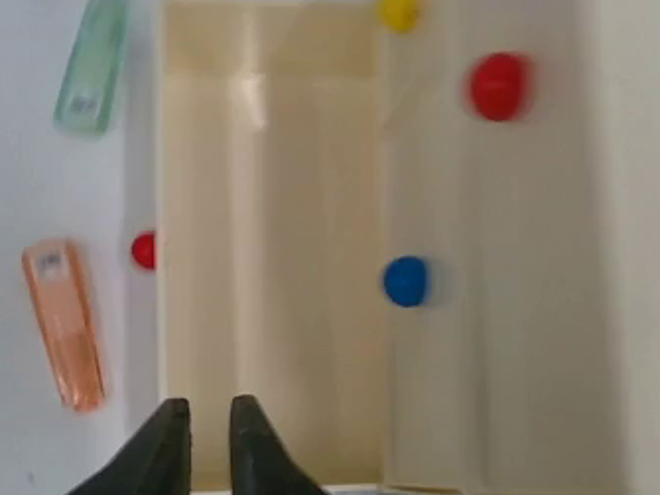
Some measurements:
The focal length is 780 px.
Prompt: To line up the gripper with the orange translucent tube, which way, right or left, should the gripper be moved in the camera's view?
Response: left

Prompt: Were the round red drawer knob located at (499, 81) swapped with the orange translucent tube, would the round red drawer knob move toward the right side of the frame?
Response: no

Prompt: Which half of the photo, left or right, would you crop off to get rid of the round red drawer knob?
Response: right

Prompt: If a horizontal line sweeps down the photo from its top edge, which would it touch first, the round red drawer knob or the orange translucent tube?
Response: the round red drawer knob

